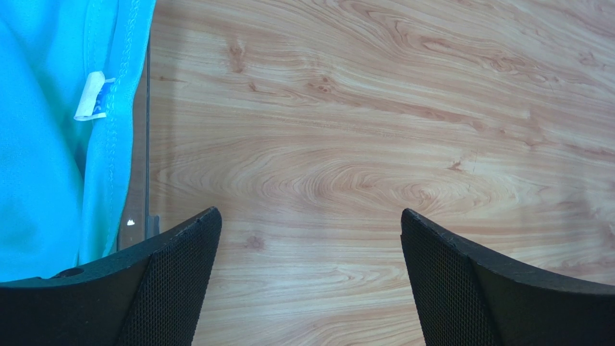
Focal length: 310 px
### Between saying the mint-green tee at 43,144 is on the photo's right and saying it is on the photo's left, which is accurate, the second or the first?
the second

### Would tapping the mint-green tee at 43,144 from the left move it closer to the middle of the image?
yes

### Looking at this photo's reflection in a mirror, which side of the picture is the small white label at 92,96 on, left or right?
right

